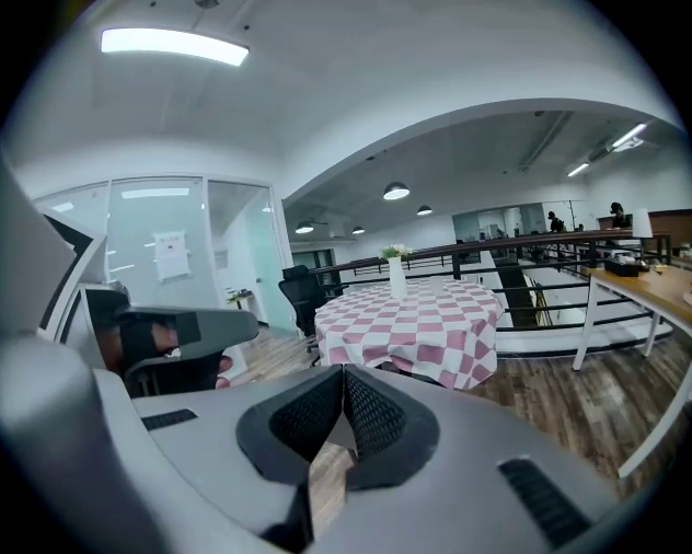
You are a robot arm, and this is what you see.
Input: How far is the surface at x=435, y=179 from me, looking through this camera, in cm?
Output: 443.9 cm, roughly.
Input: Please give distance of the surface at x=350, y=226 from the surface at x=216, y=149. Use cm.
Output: Just about 543.1 cm.
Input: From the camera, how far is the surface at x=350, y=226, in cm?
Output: The depth is 656.7 cm.
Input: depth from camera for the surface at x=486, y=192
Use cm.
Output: Around 403.4 cm.
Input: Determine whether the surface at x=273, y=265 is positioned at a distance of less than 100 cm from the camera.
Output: no
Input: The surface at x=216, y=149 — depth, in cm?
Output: The camera is 147.5 cm from the surface at x=216, y=149.
